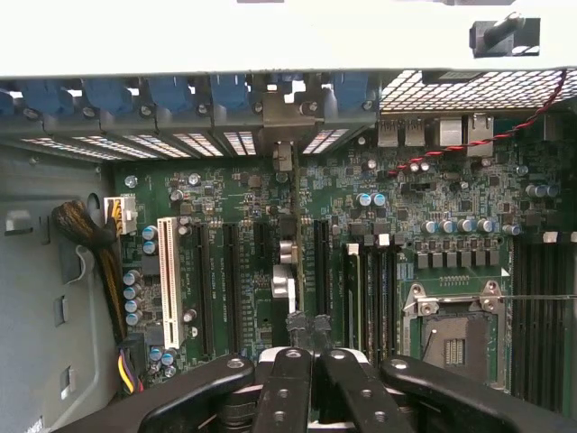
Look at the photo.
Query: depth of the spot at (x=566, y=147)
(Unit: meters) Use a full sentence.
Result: The spot at (x=566, y=147) appears at a camera distance of 0.252 m.
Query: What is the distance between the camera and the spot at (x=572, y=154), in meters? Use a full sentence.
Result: The range from the camera to the spot at (x=572, y=154) is 0.252 m.
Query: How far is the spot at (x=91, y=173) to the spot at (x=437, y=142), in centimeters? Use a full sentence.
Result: The vector from the spot at (x=91, y=173) to the spot at (x=437, y=142) has a length of 21.6 cm.
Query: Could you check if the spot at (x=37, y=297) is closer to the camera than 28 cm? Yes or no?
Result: Yes
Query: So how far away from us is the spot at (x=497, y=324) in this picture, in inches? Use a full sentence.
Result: In camera coordinates, the spot at (x=497, y=324) has a depth of 10.1 in.
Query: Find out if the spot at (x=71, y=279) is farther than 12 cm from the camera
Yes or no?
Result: Yes
